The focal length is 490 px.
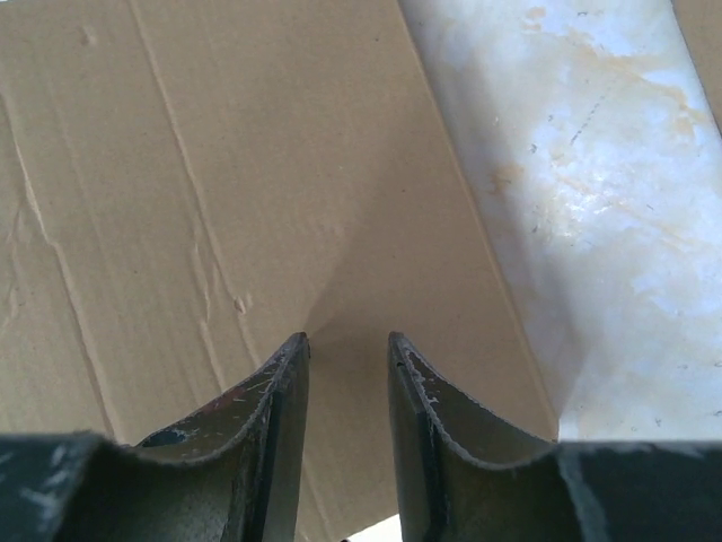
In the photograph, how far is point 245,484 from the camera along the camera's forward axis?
0.061 m

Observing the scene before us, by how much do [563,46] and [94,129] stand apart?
0.531 feet

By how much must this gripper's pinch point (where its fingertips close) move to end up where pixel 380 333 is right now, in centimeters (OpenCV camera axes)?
(1.0, -0.1, 1.1)

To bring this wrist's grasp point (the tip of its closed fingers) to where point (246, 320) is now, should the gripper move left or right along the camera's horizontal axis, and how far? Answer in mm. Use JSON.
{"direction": "left", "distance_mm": 32}

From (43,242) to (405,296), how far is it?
0.373 ft

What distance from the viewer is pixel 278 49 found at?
0.540 ft

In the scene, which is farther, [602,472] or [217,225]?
[217,225]

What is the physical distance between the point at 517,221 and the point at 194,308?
123 mm

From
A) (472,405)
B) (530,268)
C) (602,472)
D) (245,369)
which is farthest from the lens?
(530,268)

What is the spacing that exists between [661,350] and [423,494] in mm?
136

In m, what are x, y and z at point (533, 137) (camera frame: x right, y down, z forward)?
(0.065, -0.050, 0.183)

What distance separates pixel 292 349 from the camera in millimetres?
124

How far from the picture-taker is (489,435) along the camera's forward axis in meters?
0.075

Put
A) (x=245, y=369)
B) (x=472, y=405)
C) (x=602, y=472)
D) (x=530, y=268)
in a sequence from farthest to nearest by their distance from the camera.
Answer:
(x=530, y=268)
(x=245, y=369)
(x=472, y=405)
(x=602, y=472)

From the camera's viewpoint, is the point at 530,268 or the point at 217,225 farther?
the point at 530,268

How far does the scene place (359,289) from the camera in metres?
0.160

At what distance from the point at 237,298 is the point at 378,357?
4.9cm

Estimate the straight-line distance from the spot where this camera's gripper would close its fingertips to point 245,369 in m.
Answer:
0.033

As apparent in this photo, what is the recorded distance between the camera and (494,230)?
0.644 feet

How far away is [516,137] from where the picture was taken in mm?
187

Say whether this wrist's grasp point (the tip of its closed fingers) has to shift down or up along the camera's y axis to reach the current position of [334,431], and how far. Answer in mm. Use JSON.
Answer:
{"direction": "down", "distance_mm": 29}

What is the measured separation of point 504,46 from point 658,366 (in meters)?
0.129

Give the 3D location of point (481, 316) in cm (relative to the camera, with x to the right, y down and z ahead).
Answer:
(4.1, 1.6, 16.5)

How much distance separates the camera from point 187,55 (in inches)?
6.28

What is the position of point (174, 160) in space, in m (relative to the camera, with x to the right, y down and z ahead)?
(-0.060, -0.035, 0.156)

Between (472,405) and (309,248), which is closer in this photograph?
(472,405)

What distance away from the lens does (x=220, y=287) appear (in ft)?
0.504
